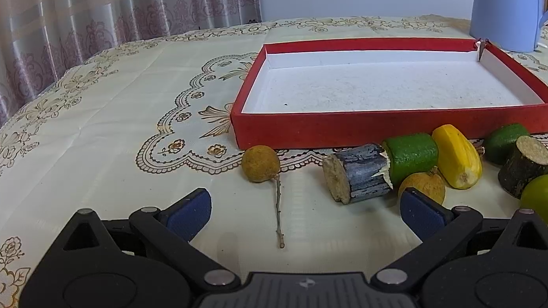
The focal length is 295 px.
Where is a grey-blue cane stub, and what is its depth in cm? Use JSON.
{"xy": [358, 177], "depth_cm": 17.0}
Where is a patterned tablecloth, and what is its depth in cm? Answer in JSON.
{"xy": [113, 110], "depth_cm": 32.4}
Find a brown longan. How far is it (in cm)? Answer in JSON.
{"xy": [261, 164], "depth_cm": 20.0}
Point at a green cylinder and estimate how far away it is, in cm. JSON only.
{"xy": [413, 156], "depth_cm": 18.2}
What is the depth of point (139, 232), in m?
0.077
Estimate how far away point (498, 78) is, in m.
0.329
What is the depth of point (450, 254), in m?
0.066
